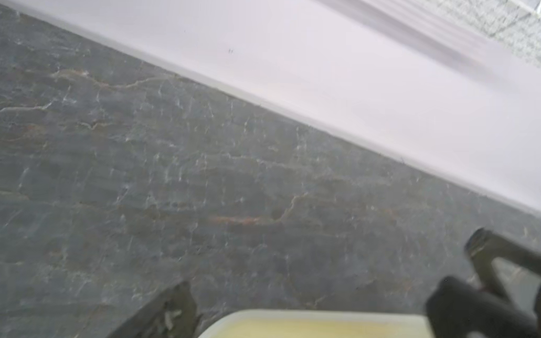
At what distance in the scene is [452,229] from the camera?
51.3 cm

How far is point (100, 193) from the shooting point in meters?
0.389

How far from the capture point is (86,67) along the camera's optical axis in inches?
18.92

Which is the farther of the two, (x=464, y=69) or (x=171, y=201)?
(x=464, y=69)

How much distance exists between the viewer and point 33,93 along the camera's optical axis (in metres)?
0.435

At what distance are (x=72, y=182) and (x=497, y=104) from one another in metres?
0.573

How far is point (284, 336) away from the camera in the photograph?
31.0 cm

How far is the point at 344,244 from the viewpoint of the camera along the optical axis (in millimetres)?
436

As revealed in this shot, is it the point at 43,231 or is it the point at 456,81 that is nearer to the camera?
the point at 43,231

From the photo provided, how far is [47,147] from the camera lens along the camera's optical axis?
40.3 centimetres

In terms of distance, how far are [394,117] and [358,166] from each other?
0.102 meters

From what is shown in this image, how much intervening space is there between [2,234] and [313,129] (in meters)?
0.353

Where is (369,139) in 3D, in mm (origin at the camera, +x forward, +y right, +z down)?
(571, 166, -45)

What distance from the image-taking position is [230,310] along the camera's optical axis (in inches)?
14.09

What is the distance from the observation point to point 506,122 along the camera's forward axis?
530 millimetres

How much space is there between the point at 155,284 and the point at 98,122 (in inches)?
7.31

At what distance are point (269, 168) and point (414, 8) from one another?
0.288 metres

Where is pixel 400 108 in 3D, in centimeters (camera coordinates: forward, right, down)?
(53.8, 21.1, -8.9)

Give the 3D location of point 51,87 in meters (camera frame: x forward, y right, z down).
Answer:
(0.447, -0.231, -0.088)

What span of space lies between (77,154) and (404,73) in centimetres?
41.6

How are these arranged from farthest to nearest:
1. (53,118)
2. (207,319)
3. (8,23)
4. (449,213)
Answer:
(449,213) → (8,23) → (53,118) → (207,319)

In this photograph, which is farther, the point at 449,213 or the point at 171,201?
the point at 449,213

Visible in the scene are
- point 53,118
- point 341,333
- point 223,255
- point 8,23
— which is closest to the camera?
point 341,333
